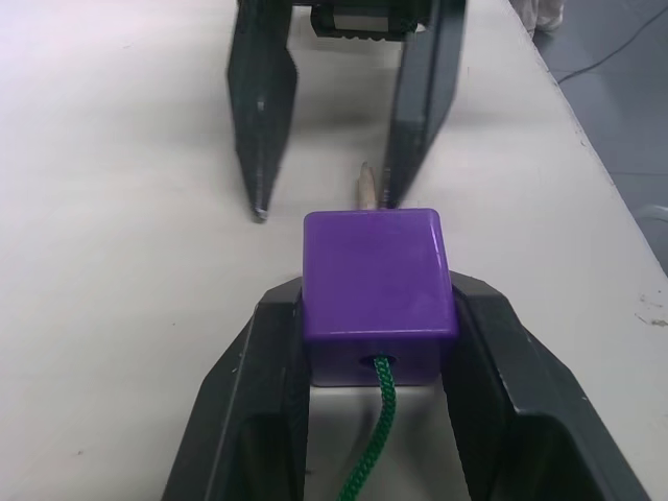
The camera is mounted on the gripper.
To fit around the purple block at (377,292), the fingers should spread 28 millimeters.
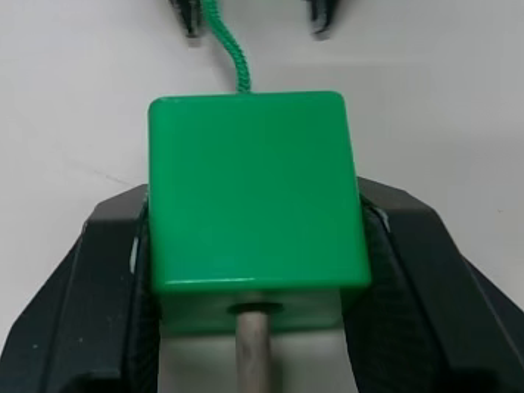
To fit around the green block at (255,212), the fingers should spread 28 millimeters.
